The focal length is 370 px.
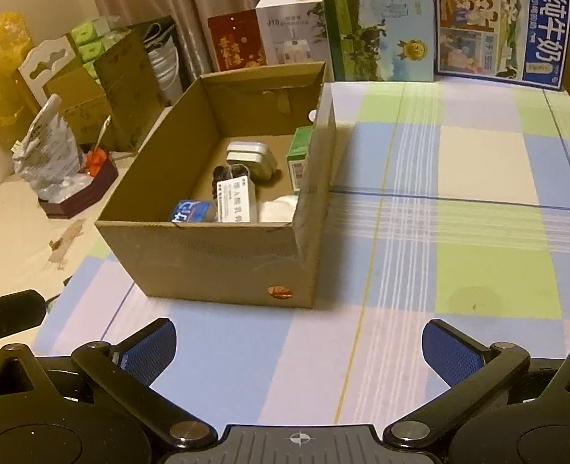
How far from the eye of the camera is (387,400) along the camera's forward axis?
311 millimetres

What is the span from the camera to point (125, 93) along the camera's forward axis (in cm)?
125.4

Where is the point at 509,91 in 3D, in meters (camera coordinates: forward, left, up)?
(0.609, -0.440, 0.277)

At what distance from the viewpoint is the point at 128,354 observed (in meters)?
0.091

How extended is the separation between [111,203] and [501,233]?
456 millimetres

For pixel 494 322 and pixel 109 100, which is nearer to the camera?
pixel 494 322

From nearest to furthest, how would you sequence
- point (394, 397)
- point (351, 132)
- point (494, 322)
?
point (394, 397), point (494, 322), point (351, 132)

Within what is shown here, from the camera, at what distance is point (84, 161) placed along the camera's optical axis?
3.839ft

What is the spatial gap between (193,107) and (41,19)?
163.8 centimetres

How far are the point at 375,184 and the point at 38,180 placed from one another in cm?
109.7

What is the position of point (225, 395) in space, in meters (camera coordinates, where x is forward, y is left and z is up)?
(0.343, 0.059, -0.160)

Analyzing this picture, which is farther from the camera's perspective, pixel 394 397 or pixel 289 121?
pixel 289 121

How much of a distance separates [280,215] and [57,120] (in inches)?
41.38

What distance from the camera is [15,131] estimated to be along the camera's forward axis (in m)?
1.291

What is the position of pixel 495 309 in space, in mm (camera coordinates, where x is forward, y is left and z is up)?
(346, -221, -81)

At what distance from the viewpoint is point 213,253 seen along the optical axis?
347 millimetres

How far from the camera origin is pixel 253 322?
15.58 inches

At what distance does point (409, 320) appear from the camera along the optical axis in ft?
1.189

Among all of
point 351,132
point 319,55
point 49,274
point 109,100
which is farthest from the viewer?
point 109,100

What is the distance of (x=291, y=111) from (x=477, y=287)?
0.389 meters

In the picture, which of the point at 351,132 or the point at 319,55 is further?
the point at 319,55

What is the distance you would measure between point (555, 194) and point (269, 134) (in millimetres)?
465

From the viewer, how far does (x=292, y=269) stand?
13.63 inches
